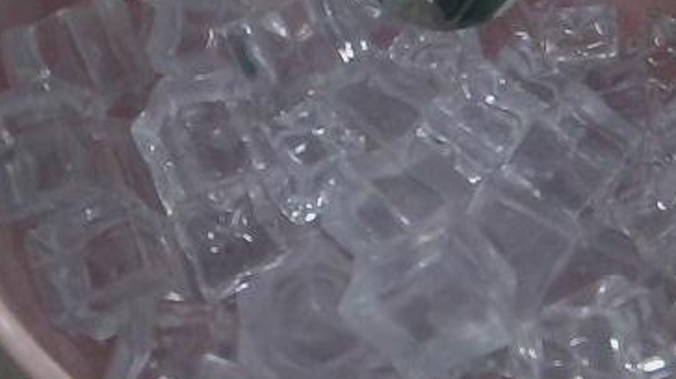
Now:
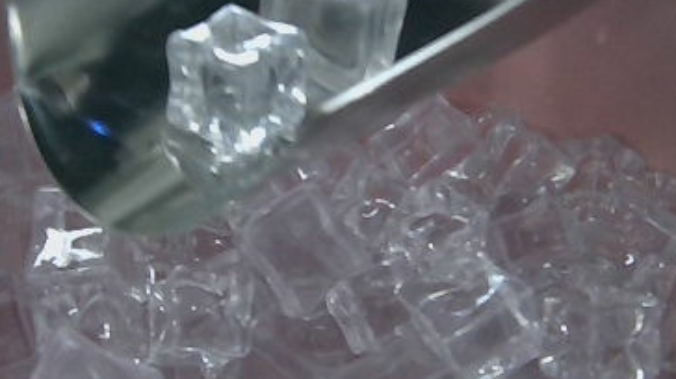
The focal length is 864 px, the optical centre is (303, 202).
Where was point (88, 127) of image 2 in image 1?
moved
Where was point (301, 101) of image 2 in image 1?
moved
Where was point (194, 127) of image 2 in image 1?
moved
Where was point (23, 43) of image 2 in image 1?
moved
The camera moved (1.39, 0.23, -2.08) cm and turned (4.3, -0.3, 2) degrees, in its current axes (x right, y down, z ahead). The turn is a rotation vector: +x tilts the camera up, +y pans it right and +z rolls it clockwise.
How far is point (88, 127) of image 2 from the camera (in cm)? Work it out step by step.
Same point in image 1: it moved, so can't triangulate
Depth by eye ≈ 16.8 cm
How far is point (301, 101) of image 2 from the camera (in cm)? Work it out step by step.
Same point in image 1: it moved, so can't triangulate
Depth by eye ≈ 16.2 cm
